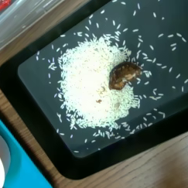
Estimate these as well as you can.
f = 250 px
What is the maximum extent of the brown scrap at [124, 75]?
Answer:
4.0 cm.
Range to the brown scrap at [124, 75]?
Answer:
30.3 cm.
